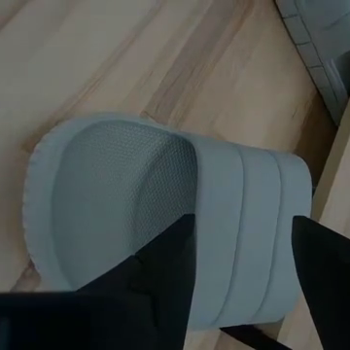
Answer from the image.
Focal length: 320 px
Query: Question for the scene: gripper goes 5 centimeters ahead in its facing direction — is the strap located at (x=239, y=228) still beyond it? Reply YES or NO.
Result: NO
